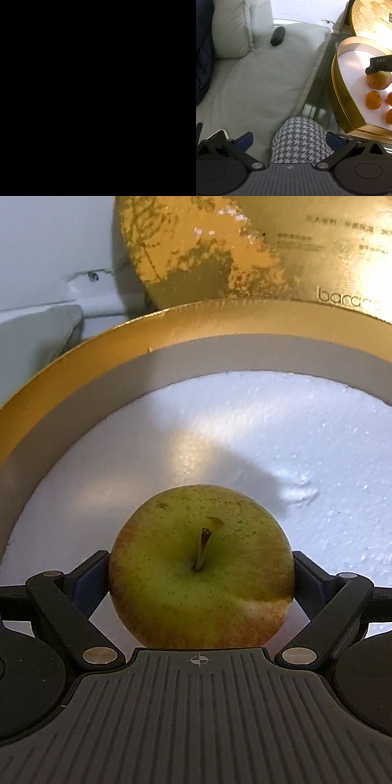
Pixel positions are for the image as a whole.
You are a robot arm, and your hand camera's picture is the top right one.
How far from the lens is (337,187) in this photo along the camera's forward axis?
0.120ft

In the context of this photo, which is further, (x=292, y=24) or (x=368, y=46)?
(x=292, y=24)

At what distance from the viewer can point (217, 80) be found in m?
0.393

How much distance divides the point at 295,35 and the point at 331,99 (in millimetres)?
251

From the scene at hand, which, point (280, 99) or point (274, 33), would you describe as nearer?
point (280, 99)

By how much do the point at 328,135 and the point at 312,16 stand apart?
521 mm

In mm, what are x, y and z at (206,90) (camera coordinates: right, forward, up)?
(-370, 371, 40)

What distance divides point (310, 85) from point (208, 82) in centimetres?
41.7

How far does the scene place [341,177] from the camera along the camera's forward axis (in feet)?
0.141

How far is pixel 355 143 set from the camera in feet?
0.270

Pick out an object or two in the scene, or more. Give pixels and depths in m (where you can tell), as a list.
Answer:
- largest (373, 99): 0.221 m
- glass counter (321, 105)
- box (340, 93): 0.213 m
- black remote (277, 36): 0.329 m
- houndstooth-clad knee (299, 140): 0.191 m

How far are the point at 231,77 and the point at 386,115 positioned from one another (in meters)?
0.487

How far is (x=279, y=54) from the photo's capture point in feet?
1.032

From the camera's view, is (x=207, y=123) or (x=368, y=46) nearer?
(x=207, y=123)

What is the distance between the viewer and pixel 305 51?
31.5 cm

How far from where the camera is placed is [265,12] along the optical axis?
406 millimetres

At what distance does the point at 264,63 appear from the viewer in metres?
0.309

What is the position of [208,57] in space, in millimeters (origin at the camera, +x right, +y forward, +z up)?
(-352, 340, 176)
